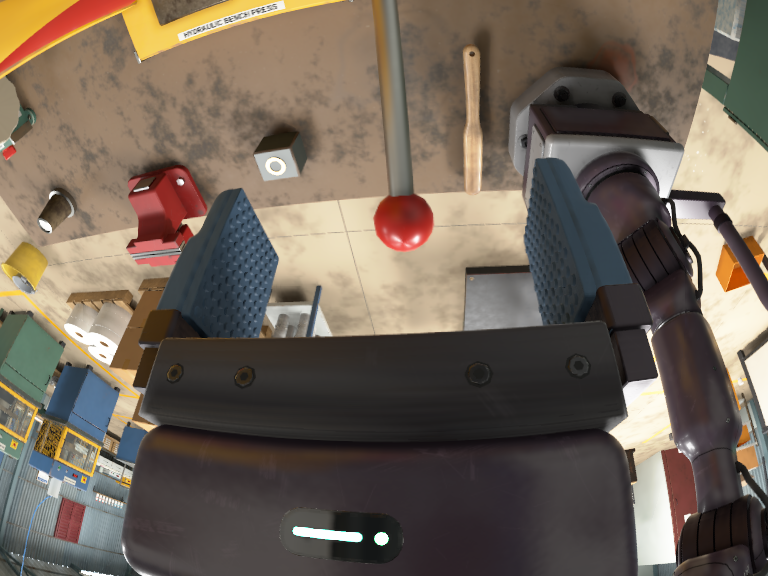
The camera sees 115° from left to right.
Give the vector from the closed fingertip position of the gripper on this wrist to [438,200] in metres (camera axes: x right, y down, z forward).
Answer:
(0.250, -0.379, 1.603)

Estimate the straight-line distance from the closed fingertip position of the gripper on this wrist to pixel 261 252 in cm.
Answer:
4.9

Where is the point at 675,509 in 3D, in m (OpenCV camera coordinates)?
(5.128, 3.896, 4.569)

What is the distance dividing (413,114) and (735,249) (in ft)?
1.775

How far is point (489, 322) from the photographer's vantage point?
2346 mm

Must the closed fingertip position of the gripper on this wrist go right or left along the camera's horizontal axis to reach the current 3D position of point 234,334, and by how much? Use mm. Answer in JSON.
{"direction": "left", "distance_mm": 48}

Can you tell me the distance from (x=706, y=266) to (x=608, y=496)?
275.5 cm

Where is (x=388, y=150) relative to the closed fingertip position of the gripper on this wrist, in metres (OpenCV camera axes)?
(0.000, -0.046, 0.062)

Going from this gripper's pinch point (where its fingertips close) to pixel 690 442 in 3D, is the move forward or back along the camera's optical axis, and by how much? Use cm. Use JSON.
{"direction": "forward", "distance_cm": 8.6}

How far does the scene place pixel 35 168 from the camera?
0.640 meters

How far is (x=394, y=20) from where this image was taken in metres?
0.167

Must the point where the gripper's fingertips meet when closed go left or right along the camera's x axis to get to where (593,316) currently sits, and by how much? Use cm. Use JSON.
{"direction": "right", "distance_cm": 4.5}

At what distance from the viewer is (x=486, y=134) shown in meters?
0.588

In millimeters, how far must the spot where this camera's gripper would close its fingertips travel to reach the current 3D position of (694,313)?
318

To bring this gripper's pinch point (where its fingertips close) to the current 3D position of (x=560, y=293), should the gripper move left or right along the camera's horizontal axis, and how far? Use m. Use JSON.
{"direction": "right", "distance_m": 0.044}

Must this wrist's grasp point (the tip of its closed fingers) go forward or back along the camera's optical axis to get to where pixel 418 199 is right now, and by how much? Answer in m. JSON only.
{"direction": "forward", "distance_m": 0.068}

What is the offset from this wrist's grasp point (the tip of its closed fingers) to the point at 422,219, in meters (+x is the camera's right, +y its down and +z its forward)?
(0.018, -0.009, 0.065)

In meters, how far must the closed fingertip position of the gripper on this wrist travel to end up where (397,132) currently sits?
0.079

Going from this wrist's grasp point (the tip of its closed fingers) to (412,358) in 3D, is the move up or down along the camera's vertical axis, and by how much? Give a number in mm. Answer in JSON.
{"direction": "down", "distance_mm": 38}

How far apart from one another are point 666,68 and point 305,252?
1855mm
